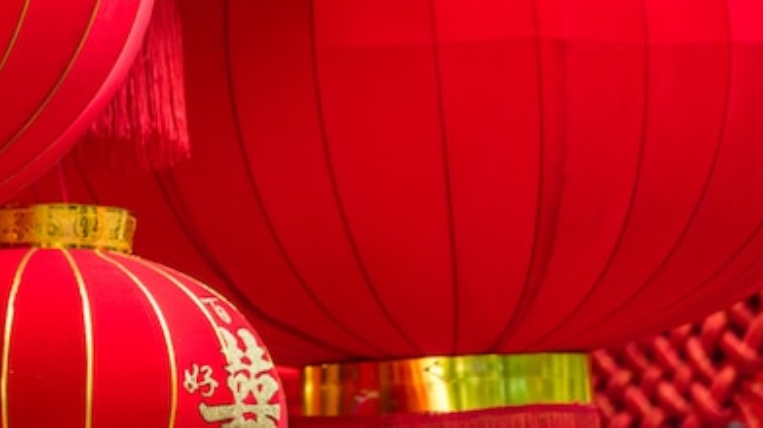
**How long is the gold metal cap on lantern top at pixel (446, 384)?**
20 cm.

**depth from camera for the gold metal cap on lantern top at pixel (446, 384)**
280 cm.

